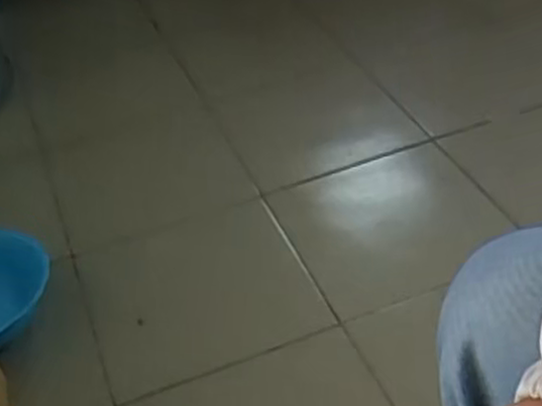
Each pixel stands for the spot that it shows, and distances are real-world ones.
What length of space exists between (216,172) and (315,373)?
0.420m

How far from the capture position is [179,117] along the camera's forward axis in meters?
1.383

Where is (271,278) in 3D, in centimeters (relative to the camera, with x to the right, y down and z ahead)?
(0.1, 11.4, 119.5)

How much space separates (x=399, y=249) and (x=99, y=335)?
1.550 ft

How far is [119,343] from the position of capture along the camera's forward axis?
3.592 feet

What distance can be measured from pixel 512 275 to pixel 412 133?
945mm

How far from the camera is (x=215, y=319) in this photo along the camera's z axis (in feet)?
3.801

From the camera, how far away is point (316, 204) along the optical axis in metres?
1.245

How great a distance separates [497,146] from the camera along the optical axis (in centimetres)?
126.6

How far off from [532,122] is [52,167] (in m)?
0.806

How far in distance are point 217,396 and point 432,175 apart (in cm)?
51.9

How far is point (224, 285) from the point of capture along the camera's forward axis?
1181 mm

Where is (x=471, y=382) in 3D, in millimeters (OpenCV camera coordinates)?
(108, 96, 422)

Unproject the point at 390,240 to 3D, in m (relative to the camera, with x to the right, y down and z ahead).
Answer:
(0.187, 0.059, 1.247)

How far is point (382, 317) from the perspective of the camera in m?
0.972

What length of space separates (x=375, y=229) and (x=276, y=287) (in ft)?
0.614

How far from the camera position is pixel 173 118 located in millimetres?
1338

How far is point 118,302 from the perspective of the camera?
113.3 centimetres
